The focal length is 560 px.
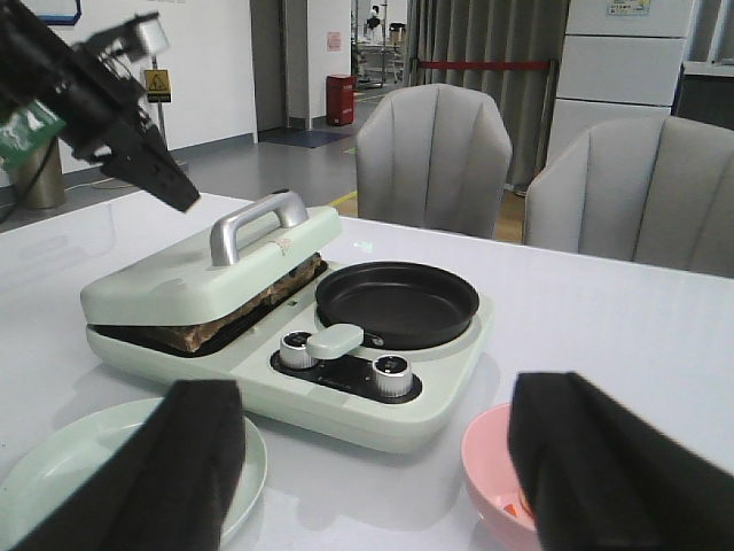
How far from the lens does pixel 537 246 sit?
1265mm

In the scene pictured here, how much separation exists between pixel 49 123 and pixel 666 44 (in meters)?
2.968

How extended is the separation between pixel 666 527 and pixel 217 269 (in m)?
0.445

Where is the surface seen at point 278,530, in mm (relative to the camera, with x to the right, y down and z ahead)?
(-59, 183, 387)

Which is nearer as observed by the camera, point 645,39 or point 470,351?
point 470,351

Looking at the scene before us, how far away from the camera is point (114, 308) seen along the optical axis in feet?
1.632

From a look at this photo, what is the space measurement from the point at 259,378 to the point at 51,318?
13.85 inches

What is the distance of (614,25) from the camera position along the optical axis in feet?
9.099

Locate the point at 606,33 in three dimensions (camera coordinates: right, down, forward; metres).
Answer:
(1.190, -1.122, 2.802)

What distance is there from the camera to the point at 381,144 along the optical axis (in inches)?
69.95

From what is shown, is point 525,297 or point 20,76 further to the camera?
point 525,297

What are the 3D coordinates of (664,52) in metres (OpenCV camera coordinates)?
(1.423, -0.993, 2.698)

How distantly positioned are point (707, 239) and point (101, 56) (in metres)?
1.149

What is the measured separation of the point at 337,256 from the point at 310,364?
16.03 inches

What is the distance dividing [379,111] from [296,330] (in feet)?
4.460

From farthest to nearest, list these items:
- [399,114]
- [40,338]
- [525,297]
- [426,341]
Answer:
[399,114] → [525,297] → [40,338] → [426,341]

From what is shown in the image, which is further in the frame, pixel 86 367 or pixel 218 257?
pixel 86 367

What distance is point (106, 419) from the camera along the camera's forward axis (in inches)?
18.46

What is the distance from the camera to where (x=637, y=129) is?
4.100 feet

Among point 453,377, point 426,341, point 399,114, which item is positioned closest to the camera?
point 453,377

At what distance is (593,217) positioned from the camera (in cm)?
127.2

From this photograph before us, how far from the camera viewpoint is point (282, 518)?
0.398 meters

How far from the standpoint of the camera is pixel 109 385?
0.547 meters
